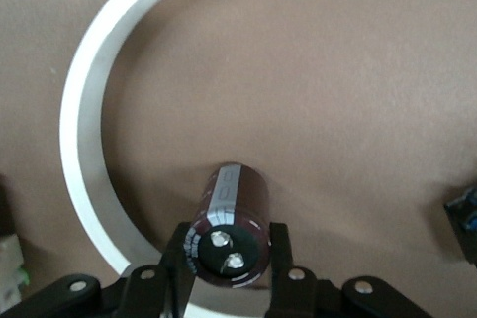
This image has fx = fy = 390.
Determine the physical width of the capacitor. That'd be about 2.6 centimeters.
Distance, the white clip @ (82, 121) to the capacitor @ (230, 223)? Looks like 7.2 centimeters.
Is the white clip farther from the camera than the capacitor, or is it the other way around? The white clip sits farther back.
